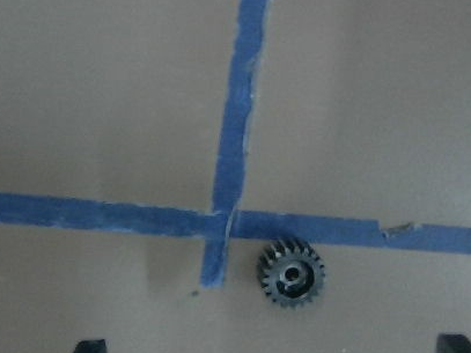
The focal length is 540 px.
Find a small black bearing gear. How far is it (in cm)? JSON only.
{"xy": [291, 274], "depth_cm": 18.1}
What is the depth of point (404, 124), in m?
0.182
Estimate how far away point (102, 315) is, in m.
0.181
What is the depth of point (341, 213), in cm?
18.5
